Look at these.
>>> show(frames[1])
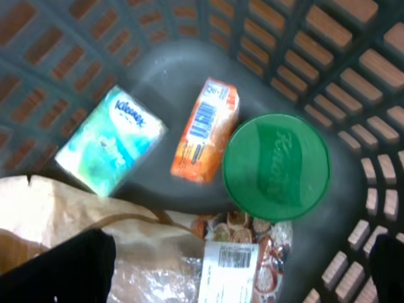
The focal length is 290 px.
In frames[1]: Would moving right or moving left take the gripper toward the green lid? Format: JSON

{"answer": "right"}

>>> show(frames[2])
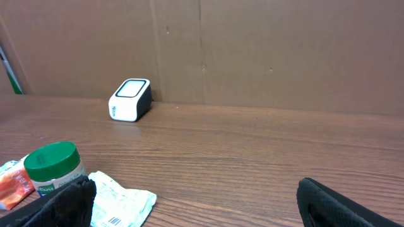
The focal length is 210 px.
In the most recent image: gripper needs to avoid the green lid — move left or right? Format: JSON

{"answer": "right"}

